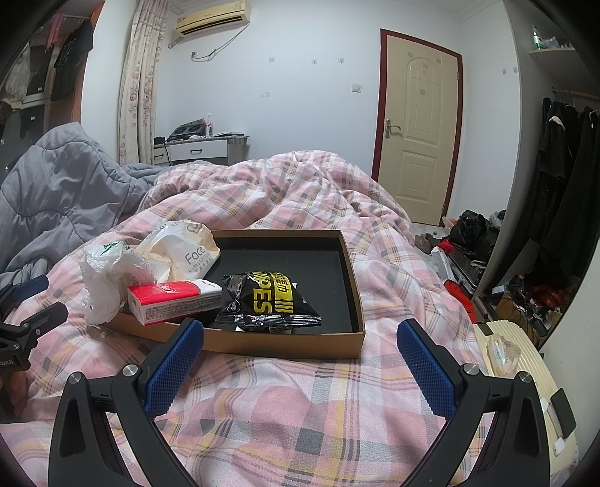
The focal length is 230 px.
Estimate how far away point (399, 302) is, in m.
0.24
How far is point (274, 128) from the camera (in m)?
1.95
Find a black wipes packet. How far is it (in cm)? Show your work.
Position in the image: (265, 298)
Edge pixels: (267, 271), (268, 327)
Size in the image = sqrt((268 - 267)**2 + (327 - 271)**2) = 56 px
Actual size ~ 4.8 cm
Distance = focal length * actual size / size in the image = 230 * 4.8 / 56 = 19.7 cm
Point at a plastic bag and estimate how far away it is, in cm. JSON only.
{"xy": [113, 268], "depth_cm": 16.1}
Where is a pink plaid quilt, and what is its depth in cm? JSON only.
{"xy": [244, 420], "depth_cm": 11.9}
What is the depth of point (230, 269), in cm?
33.1
